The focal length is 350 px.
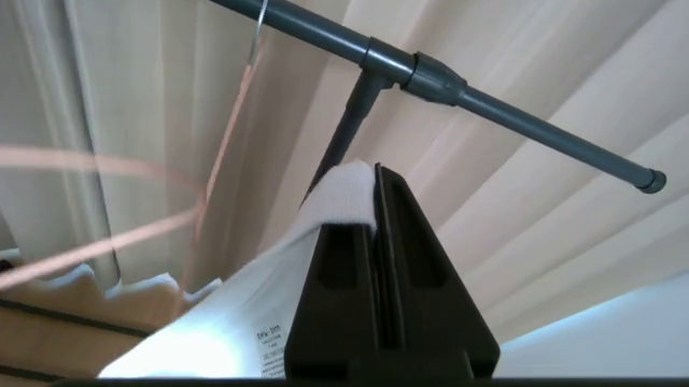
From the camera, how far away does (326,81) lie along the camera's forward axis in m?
0.608

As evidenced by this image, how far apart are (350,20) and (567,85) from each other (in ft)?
1.239

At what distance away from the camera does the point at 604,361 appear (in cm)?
101.1

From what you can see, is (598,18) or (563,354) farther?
(563,354)

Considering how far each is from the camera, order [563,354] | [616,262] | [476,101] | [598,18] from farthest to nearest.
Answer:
[563,354] → [616,262] → [598,18] → [476,101]

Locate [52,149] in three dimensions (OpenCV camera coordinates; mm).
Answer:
(-654, -101, 779)

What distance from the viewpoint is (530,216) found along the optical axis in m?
0.813

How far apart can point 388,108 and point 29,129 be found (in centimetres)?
75.1

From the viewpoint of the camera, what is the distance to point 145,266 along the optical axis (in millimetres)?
1145

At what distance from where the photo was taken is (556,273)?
97.9cm

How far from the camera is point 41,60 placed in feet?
1.992

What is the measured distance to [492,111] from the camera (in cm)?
30.9

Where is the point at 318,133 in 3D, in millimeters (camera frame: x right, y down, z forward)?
(-48, -119, 689)

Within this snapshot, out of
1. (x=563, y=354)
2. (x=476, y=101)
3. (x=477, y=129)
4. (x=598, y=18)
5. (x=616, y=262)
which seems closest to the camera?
(x=476, y=101)

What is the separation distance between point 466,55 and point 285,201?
1.651 ft

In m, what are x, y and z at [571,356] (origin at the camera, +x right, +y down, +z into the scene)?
(0.730, 0.518, 1.110)

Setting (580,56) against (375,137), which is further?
(375,137)

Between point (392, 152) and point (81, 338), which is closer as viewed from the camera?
point (392, 152)

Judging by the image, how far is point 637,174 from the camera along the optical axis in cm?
35.4

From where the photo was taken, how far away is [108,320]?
1149mm

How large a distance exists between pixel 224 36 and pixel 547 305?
3.839ft

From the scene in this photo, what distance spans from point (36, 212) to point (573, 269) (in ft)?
4.819

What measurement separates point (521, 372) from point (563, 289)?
428mm
